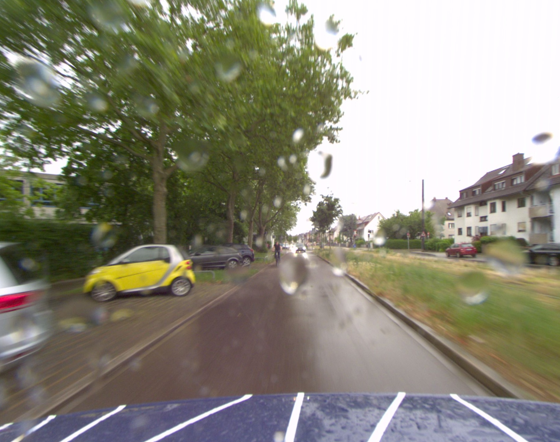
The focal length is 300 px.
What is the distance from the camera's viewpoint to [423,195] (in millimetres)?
45528

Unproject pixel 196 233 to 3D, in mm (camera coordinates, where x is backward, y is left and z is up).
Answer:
(-27266, 7338, -1258)

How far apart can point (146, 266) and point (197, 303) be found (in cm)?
173

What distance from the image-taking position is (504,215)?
33.9 m

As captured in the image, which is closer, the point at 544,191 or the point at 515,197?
the point at 544,191

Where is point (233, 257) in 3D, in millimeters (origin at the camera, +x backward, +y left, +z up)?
(-16591, 2512, -2077)

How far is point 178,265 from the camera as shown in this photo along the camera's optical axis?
861cm

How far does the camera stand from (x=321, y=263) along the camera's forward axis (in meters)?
23.7

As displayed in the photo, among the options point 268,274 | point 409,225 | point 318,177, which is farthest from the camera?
point 409,225

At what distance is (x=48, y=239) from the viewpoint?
11.6 m

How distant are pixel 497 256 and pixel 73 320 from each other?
34268 millimetres

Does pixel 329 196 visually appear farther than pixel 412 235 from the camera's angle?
No

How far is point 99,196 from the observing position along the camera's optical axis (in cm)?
1599

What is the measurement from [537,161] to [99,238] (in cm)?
4497

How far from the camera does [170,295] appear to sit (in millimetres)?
8480

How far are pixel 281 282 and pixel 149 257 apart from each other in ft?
18.3

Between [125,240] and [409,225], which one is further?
[409,225]

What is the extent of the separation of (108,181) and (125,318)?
12.6 metres

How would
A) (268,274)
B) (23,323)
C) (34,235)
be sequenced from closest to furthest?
1. (23,323)
2. (34,235)
3. (268,274)

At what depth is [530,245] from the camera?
97.7 feet

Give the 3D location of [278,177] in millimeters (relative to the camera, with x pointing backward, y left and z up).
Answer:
(-15373, 3, 2121)

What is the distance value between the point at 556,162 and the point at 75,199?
39.8m

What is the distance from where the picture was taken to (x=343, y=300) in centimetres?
838
